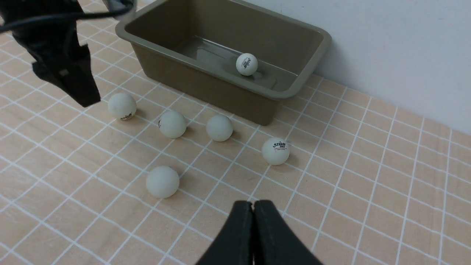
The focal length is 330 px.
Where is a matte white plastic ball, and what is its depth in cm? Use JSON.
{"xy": [162, 180], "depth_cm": 40.1}
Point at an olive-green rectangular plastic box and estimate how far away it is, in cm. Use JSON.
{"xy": [188, 35], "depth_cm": 68.1}
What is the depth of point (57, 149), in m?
0.457
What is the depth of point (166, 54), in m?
0.488
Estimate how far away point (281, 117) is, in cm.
55.5
